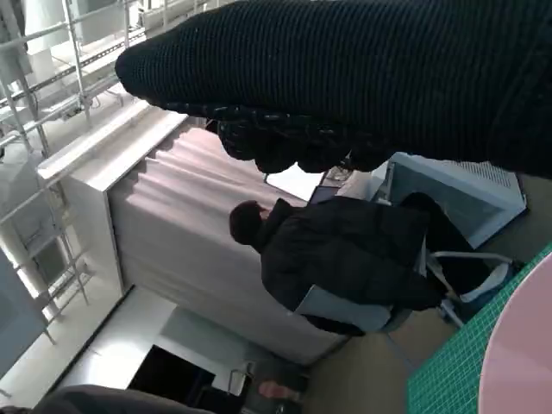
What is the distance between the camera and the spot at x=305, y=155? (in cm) Looks like 12.6 centimeters.
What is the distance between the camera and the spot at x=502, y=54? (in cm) Looks like 5.9 centimeters.
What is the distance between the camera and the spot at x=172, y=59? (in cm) Looks like 8.2 centimeters.
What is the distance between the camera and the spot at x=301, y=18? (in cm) Looks like 7.3 centimeters.
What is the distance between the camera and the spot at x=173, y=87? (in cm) Looks like 8.5 centimeters.
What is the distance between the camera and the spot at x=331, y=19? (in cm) Looks like 7.1 centimeters.
